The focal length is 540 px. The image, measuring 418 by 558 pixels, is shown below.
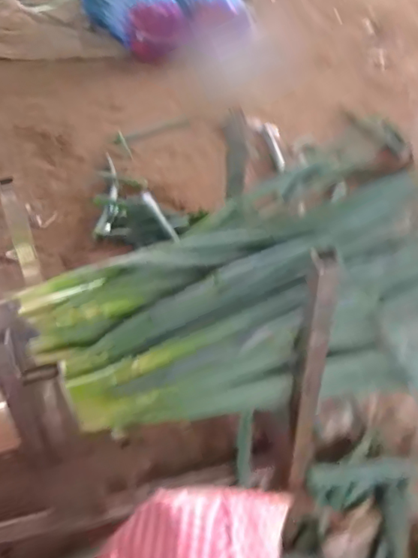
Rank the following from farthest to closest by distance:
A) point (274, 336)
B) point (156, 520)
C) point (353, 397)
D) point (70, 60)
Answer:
point (70, 60) > point (353, 397) > point (274, 336) > point (156, 520)

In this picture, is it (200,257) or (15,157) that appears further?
(15,157)

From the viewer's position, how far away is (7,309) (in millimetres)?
559

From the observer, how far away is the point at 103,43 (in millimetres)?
2079

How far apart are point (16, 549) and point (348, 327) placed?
0.550m

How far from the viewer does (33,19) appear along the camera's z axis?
2.055 meters

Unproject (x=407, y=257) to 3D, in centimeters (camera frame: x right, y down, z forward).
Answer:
(25.2, -3.0, 70.1)

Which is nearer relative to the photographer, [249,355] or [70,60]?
[249,355]

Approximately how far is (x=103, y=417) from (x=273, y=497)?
0.984ft

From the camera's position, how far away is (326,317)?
664 mm

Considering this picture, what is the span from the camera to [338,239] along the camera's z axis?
0.732 m

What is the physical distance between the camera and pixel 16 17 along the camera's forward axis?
6.597 feet

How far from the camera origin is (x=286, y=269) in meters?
0.717

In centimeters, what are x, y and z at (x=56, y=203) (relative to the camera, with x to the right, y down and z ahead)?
(-38.1, -19.1, 132.8)

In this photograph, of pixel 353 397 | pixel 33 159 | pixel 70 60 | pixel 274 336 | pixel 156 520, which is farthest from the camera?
pixel 70 60

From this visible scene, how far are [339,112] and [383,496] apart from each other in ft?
5.367

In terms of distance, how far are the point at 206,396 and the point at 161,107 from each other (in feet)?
4.174

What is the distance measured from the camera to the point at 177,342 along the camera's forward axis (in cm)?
68.8

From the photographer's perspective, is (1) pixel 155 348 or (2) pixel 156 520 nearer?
(2) pixel 156 520

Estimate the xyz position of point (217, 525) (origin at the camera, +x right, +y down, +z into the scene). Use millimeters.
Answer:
(5, 177, 424)

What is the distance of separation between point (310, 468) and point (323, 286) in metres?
0.336

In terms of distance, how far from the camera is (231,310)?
703mm

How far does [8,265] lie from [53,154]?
0.410m
